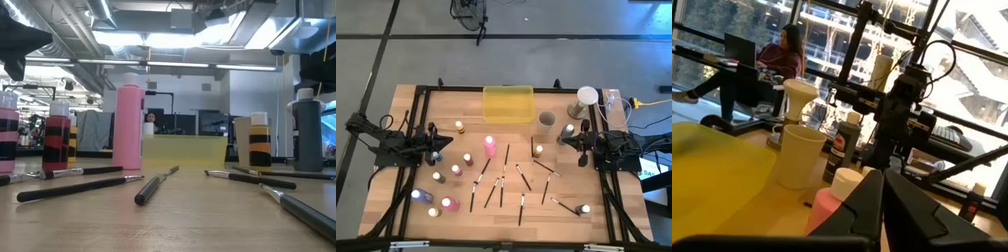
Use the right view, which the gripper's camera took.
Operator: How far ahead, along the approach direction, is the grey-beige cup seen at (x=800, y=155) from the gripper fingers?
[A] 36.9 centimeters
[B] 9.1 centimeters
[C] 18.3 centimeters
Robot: A
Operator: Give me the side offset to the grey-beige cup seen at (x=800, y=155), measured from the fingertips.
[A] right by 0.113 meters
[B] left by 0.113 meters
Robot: B
